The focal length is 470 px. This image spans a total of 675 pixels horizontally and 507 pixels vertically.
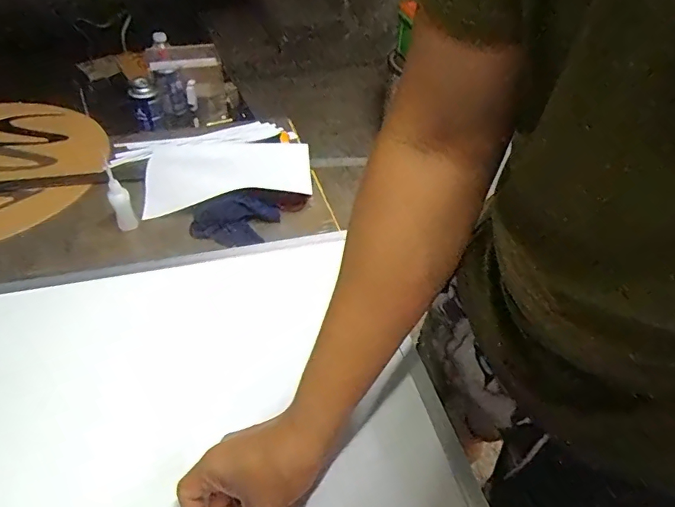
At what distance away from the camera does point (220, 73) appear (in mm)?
1214

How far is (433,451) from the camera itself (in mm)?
492

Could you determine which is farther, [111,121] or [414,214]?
[111,121]

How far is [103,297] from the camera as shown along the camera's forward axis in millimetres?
622

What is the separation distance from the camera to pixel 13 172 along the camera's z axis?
2.555 feet

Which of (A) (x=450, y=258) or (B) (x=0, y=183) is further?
(B) (x=0, y=183)

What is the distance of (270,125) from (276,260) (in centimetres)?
36.8

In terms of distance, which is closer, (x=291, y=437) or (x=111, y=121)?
(x=291, y=437)

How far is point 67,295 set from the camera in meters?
0.607

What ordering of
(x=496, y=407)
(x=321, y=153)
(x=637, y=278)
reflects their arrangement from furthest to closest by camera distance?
1. (x=321, y=153)
2. (x=496, y=407)
3. (x=637, y=278)

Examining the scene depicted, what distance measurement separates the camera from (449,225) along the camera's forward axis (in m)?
0.349

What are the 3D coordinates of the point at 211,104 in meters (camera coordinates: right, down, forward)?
(-0.318, -0.376, 1.187)

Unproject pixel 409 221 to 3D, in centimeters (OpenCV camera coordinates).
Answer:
(5.3, -2.4, 34.8)

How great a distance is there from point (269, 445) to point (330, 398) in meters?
0.060

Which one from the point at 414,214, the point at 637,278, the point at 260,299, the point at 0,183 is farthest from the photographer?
the point at 0,183

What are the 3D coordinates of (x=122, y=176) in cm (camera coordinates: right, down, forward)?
(-36.2, -12.9, 79.4)

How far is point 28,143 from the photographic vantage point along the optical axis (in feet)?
2.759

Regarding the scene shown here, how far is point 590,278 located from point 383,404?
0.284 m

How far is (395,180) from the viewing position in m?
0.341

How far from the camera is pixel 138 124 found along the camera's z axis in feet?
3.530

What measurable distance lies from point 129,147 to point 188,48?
368mm

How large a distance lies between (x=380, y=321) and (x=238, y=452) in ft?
0.505

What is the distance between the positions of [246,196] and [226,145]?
19.6 cm
